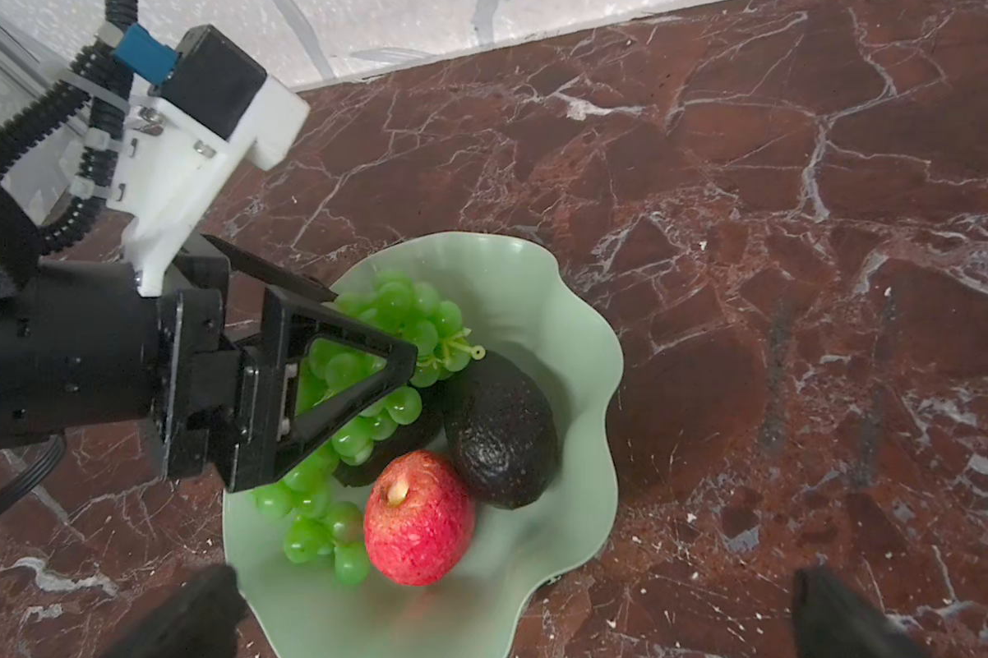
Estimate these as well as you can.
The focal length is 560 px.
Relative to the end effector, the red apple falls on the left.
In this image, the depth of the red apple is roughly 27.4 centimeters.
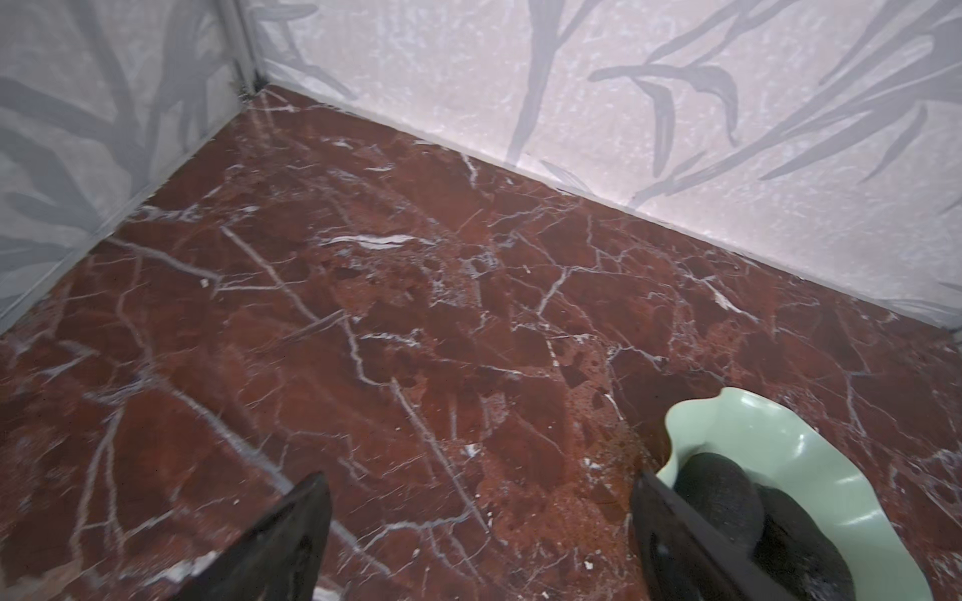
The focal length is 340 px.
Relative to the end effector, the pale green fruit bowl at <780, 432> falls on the right.
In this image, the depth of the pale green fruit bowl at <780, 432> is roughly 31.1 centimeters.
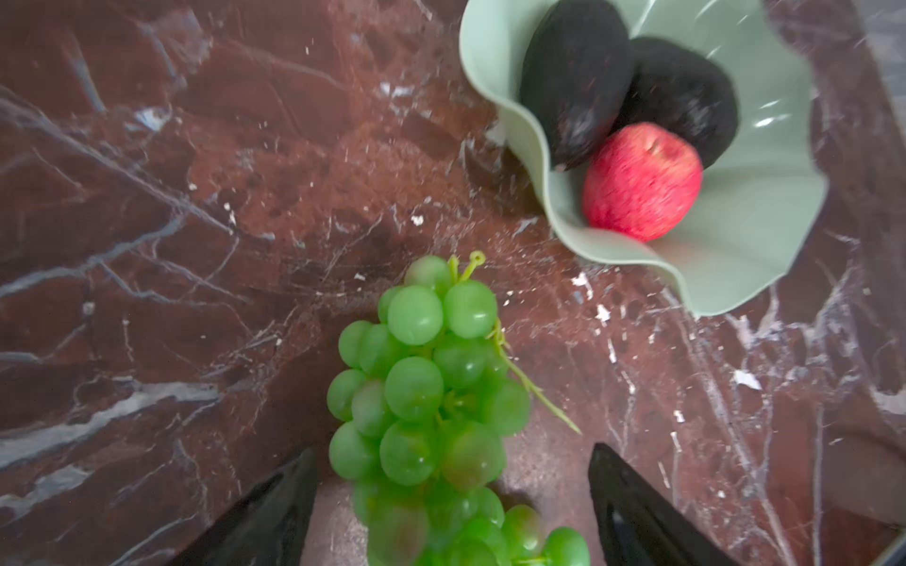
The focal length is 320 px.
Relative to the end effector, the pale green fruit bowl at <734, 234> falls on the right.
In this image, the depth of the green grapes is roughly 10.0 centimeters.
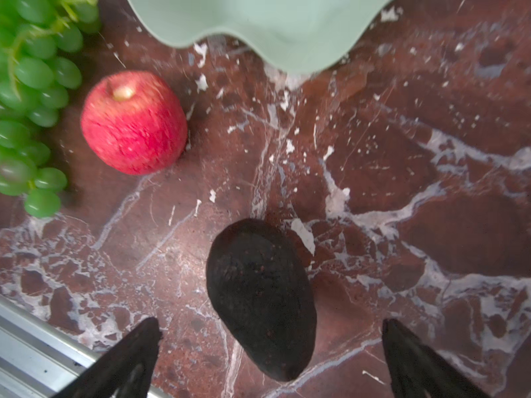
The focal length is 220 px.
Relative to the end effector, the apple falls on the left.
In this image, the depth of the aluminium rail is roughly 19.0 centimeters.
